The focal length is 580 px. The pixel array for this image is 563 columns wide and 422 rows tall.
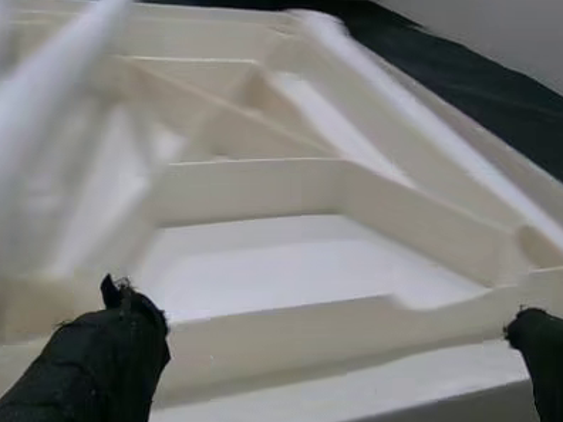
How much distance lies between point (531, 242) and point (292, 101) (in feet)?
0.661

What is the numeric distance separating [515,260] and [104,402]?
0.229m

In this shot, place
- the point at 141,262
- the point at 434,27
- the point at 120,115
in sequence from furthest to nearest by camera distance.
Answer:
the point at 434,27 → the point at 120,115 → the point at 141,262

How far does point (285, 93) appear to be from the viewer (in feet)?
1.381

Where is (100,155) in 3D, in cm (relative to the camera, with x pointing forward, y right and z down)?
(31.8, -9.8, -3.0)

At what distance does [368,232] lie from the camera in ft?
1.001

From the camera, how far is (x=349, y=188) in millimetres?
314

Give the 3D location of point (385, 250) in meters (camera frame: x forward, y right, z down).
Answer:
(0.290, 0.053, 0.020)

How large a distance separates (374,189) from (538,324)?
20.9cm

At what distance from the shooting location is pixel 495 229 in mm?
268

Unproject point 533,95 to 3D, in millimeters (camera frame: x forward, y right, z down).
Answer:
(574, 253, -115)

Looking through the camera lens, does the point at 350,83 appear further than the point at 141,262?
Yes

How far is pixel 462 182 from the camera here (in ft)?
1.060

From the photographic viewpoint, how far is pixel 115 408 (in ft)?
0.257

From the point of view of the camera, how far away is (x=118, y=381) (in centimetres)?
8.1

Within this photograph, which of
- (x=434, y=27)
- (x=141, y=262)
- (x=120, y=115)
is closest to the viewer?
(x=141, y=262)

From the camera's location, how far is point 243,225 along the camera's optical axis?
0.296 m

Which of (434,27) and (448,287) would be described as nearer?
(448,287)

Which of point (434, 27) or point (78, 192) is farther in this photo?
point (434, 27)

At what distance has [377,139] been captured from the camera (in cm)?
39.3

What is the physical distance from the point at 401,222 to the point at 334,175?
0.147ft

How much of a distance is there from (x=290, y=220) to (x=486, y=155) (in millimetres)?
128

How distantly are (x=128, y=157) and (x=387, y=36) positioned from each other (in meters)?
0.464
